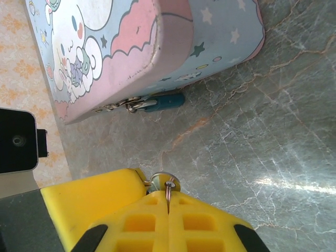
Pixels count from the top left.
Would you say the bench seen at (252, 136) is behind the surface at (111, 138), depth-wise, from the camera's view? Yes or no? No.
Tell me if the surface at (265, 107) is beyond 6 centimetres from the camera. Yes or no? Yes.
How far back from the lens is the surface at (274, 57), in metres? 0.108 metres.
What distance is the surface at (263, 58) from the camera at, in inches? 4.4 inches.
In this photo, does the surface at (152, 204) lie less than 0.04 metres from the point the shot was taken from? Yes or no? No.
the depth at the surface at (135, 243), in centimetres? 5.9 centimetres.
